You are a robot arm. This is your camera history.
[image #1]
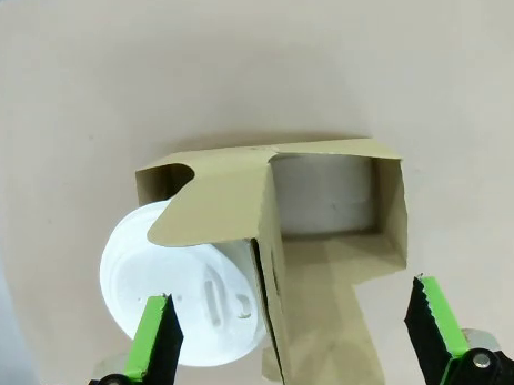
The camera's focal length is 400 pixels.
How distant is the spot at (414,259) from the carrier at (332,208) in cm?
Estimated: 9.7 centimetres.
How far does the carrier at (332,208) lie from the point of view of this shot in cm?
Roughly 35.2 centimetres from the viewpoint.
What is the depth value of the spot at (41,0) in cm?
The camera is 32.4 centimetres from the spot at (41,0).
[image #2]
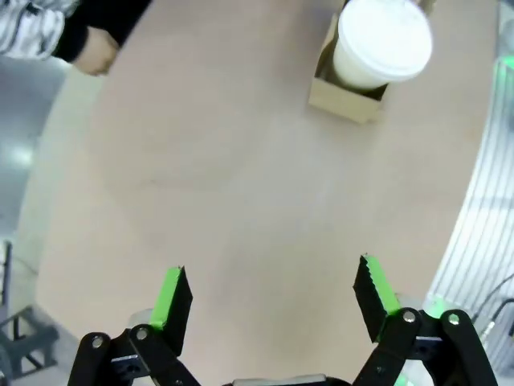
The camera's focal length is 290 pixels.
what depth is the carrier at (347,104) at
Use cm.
Maybe 33.5 centimetres.
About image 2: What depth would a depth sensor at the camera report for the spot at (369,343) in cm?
It's about 36.6 centimetres away.
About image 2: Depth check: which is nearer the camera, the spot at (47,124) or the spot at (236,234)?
Going with the spot at (236,234).
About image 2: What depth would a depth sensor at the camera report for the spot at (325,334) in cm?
Depth: 37.3 centimetres.
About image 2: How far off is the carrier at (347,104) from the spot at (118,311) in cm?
It comes to 45.2 centimetres.
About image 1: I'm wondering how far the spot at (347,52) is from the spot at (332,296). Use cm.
The distance is about 22.2 centimetres.
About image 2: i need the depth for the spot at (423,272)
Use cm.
That's 36.3 centimetres.
